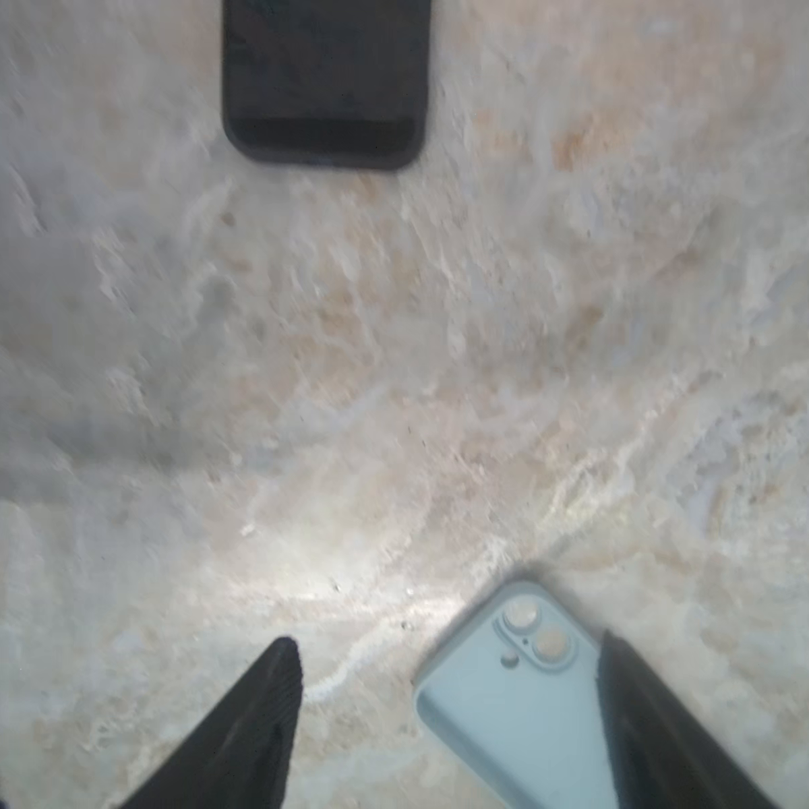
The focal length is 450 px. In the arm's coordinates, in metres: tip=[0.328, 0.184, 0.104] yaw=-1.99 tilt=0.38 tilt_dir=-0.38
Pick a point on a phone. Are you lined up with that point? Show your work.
Phone: pixel (323, 63)
Going straight down, the gripper lands at: (448, 513)
Error right in the image ≈ -0.045 m
Error up in the image ≈ 0.160 m
Image right, in the arm's axes = (cos(yaw), sin(yaw)) = (cos(-1.99), sin(-1.99)) = (-0.407, -0.913)
Image up, in the arm's axes = (-sin(yaw), cos(yaw)) = (0.913, -0.407)
Move = error right × image right + error up × image up = -0.045 × (-0.407, -0.913) + 0.160 × (0.913, -0.407) = (0.164, -0.024) m
Goal = tip + move = (0.328, 0.184) + (0.164, -0.024) = (0.492, 0.160) m
Length of the move = √(0.164² + (-0.024)²) = 0.166 m
Lined up (within 0.02 m)? 0.166 ≥ 0.02, so no
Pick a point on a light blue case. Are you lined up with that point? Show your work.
Light blue case: pixel (512, 709)
Going straight down, the gripper lands at: (448, 513)
Error right in the image ≈ 0.028 m
Error up in the image ≈ -0.082 m
Image right, in the arm's axes = (cos(yaw), sin(yaw)) = (cos(-1.99), sin(-1.99)) = (-0.407, -0.913)
Image up, in the arm's axes = (-sin(yaw), cos(yaw)) = (0.913, -0.407)
Move = error right × image right + error up × image up = 0.028 × (-0.407, -0.913) + (-0.082) × (0.913, -0.407) = (-0.086, 0.008) m
Goal = tip + move = (0.328, 0.184) + (-0.086, 0.008) = (0.242, 0.192) m
Length of the move = √((-0.086)² + 0.008²) = 0.086 m
Lined up (within 0.02 m)? 0.086 ≥ 0.02, so no
